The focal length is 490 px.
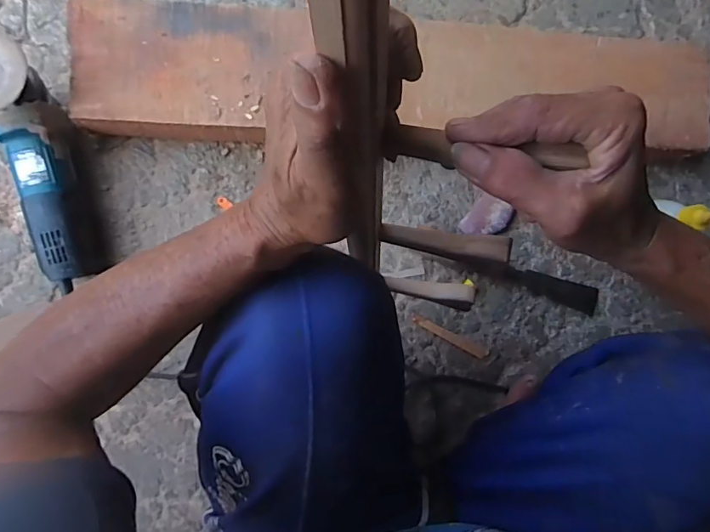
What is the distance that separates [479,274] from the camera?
2.227 feet

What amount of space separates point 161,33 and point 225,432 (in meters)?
0.49

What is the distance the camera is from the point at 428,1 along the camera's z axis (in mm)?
691

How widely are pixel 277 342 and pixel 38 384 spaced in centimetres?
13.4

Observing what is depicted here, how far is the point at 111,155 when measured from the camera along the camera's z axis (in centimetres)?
66.3

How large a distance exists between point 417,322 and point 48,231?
0.47m

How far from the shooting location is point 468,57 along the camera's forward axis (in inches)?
24.01

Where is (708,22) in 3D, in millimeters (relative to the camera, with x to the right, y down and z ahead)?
(542, -373, 705)

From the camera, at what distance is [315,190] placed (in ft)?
0.74

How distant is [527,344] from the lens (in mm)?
681

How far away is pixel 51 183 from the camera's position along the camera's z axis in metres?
0.60

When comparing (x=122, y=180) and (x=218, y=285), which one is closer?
(x=218, y=285)

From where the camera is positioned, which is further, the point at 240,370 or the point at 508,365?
the point at 508,365

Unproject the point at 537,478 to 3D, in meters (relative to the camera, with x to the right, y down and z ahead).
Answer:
(0.152, 0.176, 0.394)

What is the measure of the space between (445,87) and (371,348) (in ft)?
1.36

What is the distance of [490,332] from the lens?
679 mm

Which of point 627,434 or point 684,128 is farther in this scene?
point 684,128

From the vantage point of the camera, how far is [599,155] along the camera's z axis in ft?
0.75

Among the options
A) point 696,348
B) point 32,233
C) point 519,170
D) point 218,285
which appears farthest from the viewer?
point 32,233

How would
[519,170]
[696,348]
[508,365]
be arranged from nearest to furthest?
[519,170]
[696,348]
[508,365]

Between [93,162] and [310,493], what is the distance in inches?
20.76

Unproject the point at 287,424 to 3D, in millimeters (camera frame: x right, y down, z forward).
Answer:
(-41, 98, 307)
